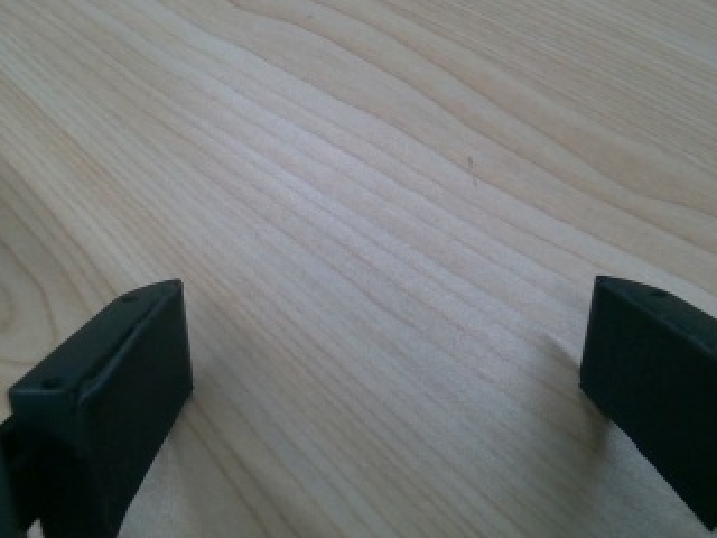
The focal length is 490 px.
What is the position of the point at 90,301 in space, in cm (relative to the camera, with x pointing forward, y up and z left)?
(10.7, -0.7, 6.0)

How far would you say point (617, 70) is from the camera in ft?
0.487

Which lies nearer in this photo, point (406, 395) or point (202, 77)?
point (406, 395)

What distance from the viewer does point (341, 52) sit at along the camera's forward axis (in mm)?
149

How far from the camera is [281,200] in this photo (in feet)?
0.400

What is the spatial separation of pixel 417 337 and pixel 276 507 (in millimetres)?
44

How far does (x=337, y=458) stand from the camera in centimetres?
9.4

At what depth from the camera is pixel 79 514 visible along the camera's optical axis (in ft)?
0.188

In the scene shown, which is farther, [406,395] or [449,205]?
[449,205]

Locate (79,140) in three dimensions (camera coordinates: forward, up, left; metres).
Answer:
(0.130, 0.035, 0.076)

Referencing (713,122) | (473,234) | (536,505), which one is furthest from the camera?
(713,122)

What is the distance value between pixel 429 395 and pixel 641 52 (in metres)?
0.130

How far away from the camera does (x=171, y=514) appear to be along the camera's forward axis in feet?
0.288

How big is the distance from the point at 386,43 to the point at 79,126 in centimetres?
9.3

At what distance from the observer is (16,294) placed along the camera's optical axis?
10.8 centimetres

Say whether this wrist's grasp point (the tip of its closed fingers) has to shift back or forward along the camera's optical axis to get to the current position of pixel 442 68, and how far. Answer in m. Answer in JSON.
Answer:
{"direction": "forward", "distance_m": 0.034}

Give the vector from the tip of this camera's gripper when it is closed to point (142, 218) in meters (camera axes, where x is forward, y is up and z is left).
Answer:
(0.006, 0.019, 0.059)

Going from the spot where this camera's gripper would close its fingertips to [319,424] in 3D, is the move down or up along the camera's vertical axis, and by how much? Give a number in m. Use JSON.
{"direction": "down", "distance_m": 0.024}

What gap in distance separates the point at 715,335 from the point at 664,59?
0.122 meters

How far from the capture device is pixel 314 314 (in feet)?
0.353

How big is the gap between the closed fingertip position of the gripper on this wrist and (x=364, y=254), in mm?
11

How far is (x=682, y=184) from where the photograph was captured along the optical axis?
0.421ft

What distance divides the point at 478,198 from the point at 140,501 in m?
0.100

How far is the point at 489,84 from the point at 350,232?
66 mm

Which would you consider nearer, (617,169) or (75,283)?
(75,283)

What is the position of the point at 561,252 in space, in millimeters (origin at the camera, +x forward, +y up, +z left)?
(117, 4, -48)

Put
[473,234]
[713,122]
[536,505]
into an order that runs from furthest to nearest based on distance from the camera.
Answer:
[713,122]
[473,234]
[536,505]
